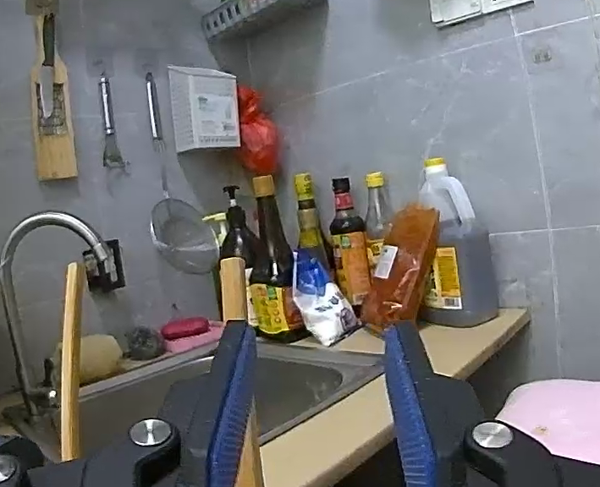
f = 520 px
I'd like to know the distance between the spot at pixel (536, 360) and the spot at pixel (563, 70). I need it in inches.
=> 17.5 in.
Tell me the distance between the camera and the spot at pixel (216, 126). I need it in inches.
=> 36.3 in.
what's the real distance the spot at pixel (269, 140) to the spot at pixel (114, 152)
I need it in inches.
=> 11.6 in.
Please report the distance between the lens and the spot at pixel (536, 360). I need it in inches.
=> 29.5 in.
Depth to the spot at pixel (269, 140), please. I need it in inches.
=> 38.6 in.
